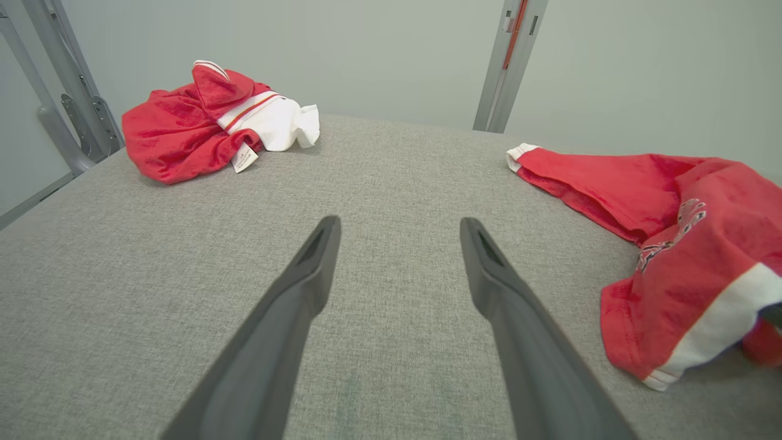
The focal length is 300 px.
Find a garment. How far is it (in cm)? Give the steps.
Location: (202, 126)
Edge pixels: (124, 133), (295, 102)
Size in the image = sqrt((295 - 124)**2 + (133 - 102)**2) = 174 px
Actual size ~ 17.6 cm
Depth = focal length * actual size / size in the image = 300 * 17.6 / 174 = 30.3 cm
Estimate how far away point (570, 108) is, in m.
0.69
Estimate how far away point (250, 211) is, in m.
0.24
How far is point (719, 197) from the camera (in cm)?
16.9
